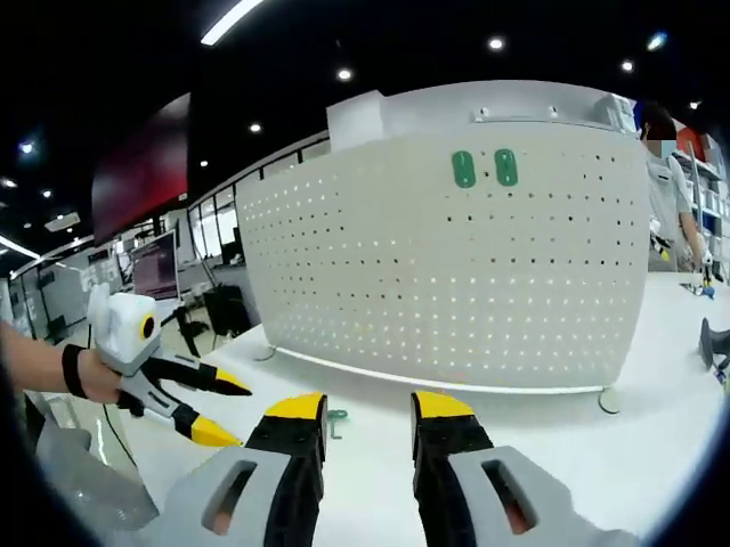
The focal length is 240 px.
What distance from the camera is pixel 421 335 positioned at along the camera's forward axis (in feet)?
1.112

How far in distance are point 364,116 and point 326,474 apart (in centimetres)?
296.2

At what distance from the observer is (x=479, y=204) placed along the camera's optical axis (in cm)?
25.0

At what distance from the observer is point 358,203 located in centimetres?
32.0

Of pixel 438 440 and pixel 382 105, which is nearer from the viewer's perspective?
pixel 438 440

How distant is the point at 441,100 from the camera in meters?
2.108

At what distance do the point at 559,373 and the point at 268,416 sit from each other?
37.0 centimetres

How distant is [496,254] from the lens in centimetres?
25.8

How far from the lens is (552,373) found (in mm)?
256

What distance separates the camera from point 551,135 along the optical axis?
0.178 meters

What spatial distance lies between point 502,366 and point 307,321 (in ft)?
1.130

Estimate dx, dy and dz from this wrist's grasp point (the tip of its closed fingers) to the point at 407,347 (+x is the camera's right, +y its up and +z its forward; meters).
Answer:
(0.048, -0.044, 0.227)

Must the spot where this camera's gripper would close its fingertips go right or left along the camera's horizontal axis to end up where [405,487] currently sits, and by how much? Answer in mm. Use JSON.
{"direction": "right", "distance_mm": 28}

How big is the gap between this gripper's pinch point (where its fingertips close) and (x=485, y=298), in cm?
20.7

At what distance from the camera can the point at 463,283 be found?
288 millimetres

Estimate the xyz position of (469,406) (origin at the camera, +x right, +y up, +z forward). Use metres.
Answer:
(0.145, -0.180, 0.294)

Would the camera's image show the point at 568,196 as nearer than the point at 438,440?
No

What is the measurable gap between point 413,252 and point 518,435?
284 millimetres

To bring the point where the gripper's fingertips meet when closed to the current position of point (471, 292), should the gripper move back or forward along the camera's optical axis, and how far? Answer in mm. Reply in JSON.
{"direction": "forward", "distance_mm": 159}

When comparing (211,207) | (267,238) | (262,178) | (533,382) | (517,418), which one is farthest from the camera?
(211,207)

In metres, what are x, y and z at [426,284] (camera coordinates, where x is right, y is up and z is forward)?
(0.075, -0.003, 0.312)

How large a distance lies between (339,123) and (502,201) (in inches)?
114.15

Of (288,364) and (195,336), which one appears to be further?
(195,336)

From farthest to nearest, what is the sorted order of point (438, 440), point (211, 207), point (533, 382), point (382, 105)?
1. point (211, 207)
2. point (382, 105)
3. point (533, 382)
4. point (438, 440)

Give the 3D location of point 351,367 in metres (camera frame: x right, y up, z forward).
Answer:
(-0.032, -0.163, 0.437)

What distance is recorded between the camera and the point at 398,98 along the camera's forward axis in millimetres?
2310

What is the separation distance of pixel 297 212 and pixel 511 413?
1.481ft
